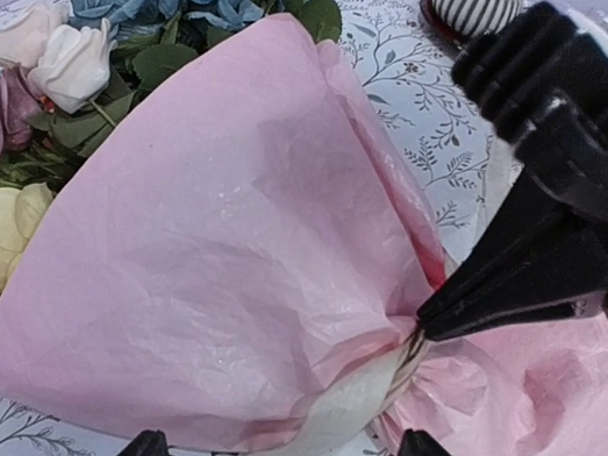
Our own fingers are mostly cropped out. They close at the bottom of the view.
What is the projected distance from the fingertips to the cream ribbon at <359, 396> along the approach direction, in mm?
Roughly 39 mm.

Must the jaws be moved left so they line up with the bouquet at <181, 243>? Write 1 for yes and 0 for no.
1

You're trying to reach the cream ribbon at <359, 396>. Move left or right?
Right.

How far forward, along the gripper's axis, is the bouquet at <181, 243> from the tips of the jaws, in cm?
Roughly 5.0 cm.

